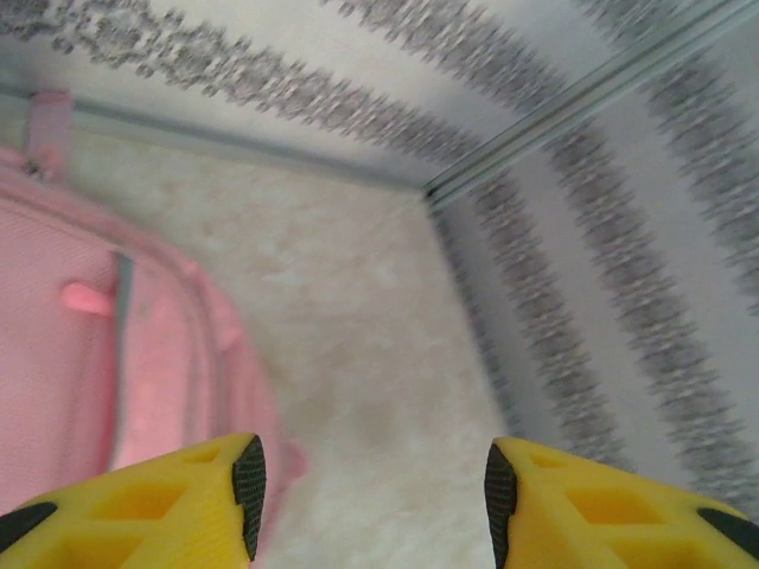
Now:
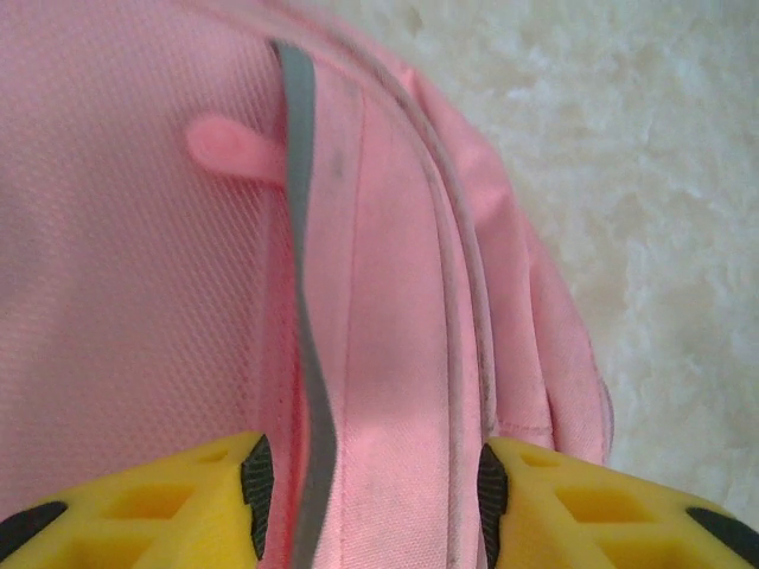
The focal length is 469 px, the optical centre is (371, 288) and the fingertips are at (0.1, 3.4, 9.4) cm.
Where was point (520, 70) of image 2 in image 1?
[274, 263]
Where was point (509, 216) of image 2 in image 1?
[239, 344]
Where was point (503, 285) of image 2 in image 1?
[233, 381]
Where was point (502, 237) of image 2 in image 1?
[235, 355]
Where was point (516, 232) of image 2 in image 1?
[241, 353]
